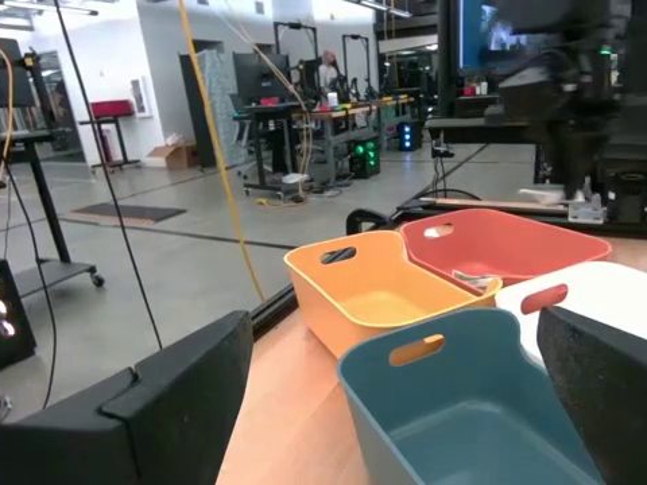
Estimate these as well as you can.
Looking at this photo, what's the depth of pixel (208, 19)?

About 4.54m

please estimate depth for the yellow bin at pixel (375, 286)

About 0.54m

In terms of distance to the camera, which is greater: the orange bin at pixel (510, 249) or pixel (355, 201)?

Pixel (355, 201)

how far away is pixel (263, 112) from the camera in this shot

About 3.74m

